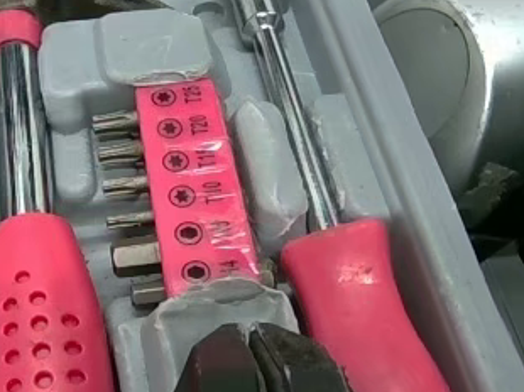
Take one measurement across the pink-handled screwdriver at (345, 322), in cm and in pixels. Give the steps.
Physical size ≈ 1.5 cm
Edge pixels: (314, 335), (400, 300)
Size in pixels = √((400 − 314)² + (335 − 300)²) = 93 px
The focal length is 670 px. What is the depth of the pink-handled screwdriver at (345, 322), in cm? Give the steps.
Depth = focal length × physical size ÷ size in pixels = 670 × 1.5 ÷ 93 = 10.8 cm
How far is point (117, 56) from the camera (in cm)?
12.9
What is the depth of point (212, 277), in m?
0.109
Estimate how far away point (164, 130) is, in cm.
12.2
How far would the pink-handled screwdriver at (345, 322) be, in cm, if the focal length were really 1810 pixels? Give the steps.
Depth = focal length × physical size ÷ size in pixels = 1810 × 1.5 ÷ 93 = 29.2 cm
